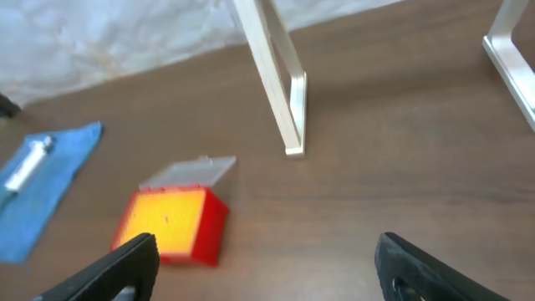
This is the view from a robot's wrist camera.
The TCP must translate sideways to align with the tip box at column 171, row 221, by 117 mm left.
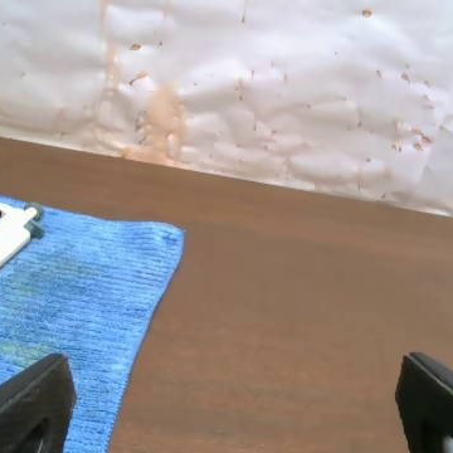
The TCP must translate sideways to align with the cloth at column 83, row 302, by 131 mm left.
